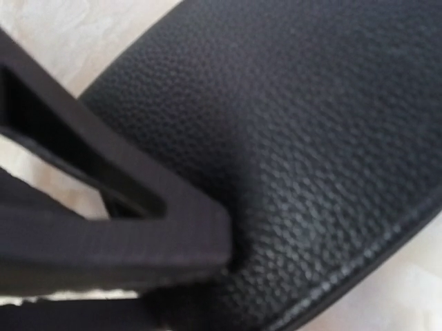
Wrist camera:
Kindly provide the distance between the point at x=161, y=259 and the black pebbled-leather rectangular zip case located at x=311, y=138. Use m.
0.042 metres
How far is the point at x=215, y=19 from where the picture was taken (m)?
0.097 metres
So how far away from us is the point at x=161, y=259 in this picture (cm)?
6.0 centimetres
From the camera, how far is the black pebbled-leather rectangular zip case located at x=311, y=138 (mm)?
78 millimetres
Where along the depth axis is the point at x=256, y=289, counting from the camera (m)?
0.075 metres
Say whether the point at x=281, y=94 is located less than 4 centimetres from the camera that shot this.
Nope
